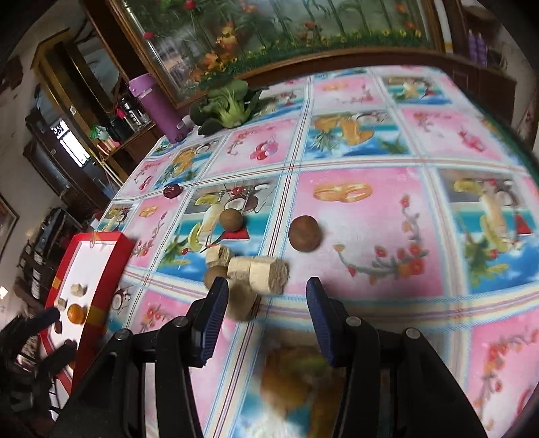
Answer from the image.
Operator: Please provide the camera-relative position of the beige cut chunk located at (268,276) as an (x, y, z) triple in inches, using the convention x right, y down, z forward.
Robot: [0.0, 1.2, 5.0]
